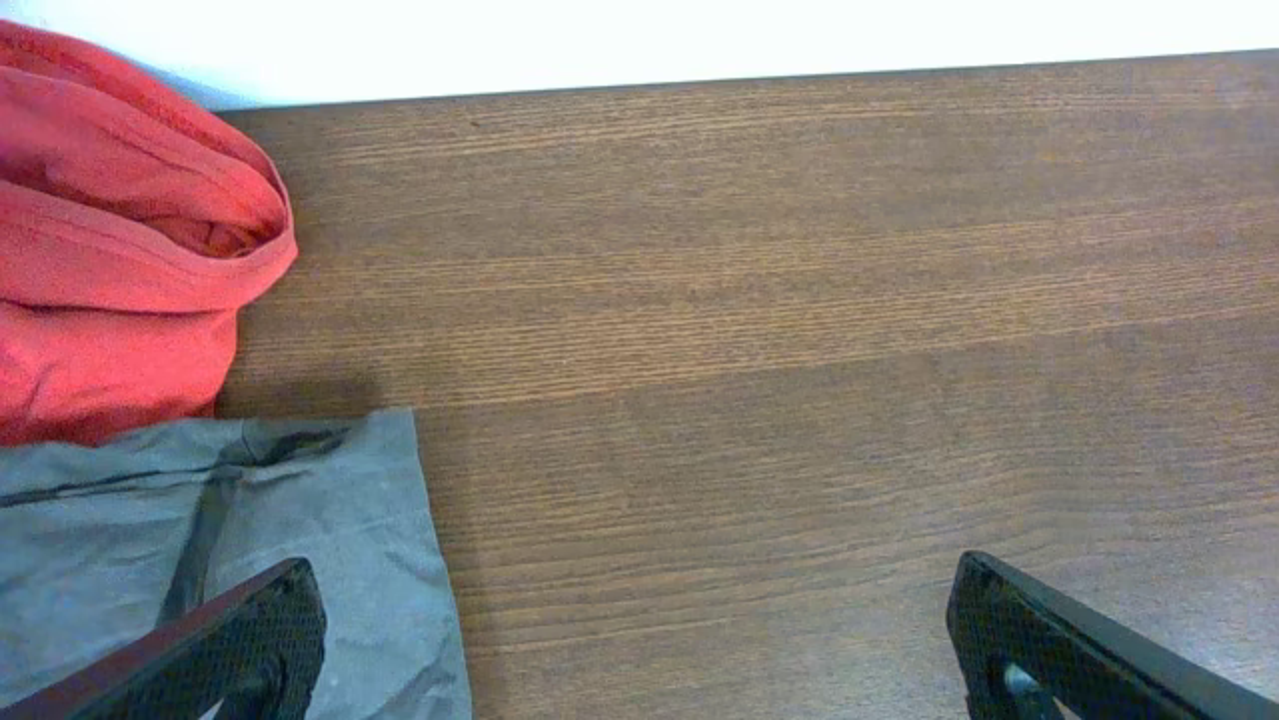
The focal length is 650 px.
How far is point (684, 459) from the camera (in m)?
0.290
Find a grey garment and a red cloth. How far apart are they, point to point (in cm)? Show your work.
Grey garment: pixel (148, 519), depth ≈ 23.5 cm
Red cloth: pixel (144, 201), depth ≈ 25.6 cm
Difference in the image plane ≈ 12.3 cm
Depth difference = 25.6 - 23.5 = 2.1 cm
Distance = sqrt(difference in the image plane^2 + depth difference^2) = sqrt(12.3^2 + 2.1^2) = 12.5 cm
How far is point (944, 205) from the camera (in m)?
0.326
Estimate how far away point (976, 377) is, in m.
0.312
